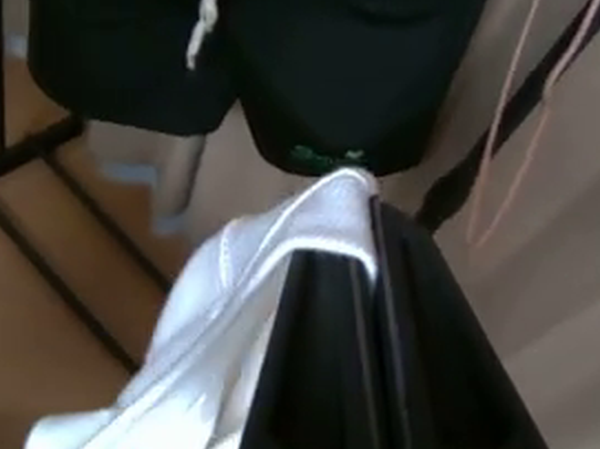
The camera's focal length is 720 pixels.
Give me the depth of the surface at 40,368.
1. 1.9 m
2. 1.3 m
2.

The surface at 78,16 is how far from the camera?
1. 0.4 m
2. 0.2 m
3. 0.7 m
3.

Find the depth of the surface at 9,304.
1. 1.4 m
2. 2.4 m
1.

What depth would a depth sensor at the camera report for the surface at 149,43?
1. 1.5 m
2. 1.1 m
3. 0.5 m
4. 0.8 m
4.

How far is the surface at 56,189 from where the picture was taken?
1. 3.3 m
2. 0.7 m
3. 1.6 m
3.

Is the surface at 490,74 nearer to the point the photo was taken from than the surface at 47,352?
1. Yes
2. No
1.

